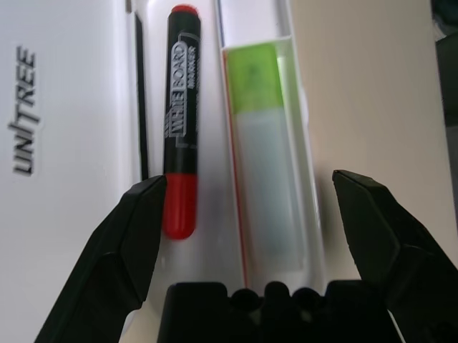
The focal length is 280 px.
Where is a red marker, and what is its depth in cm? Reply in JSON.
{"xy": [181, 143], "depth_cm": 14.1}
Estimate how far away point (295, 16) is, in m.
0.155
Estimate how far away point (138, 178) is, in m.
0.145
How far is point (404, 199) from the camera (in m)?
0.135
